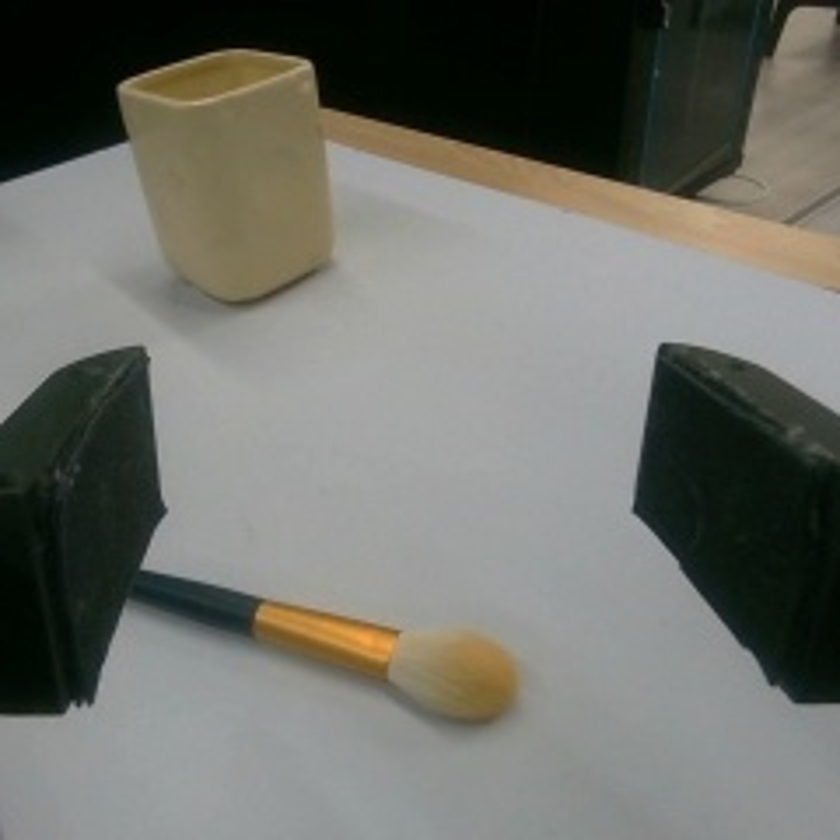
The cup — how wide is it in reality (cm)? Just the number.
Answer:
9.7
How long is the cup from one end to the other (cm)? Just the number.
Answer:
13.7
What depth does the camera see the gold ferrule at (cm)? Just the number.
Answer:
22.8
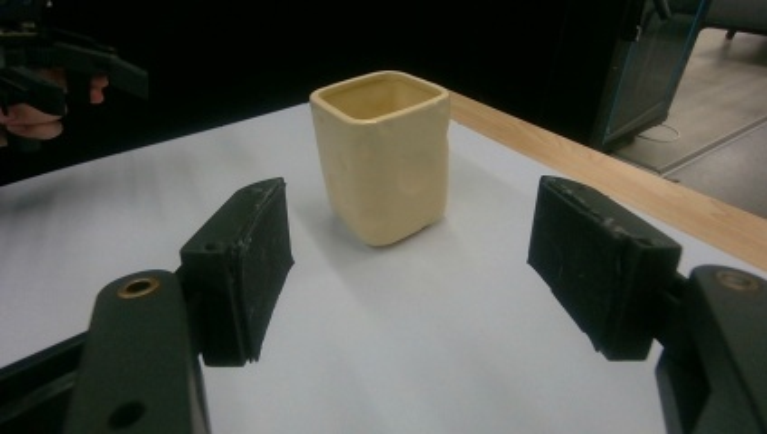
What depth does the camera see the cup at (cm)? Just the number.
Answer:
28.3
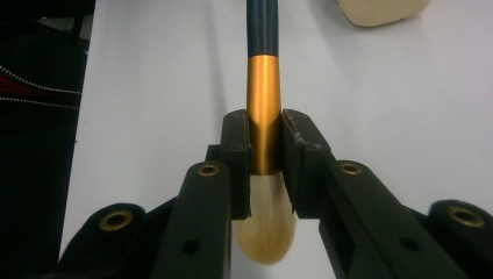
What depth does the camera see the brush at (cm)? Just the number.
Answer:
8.6
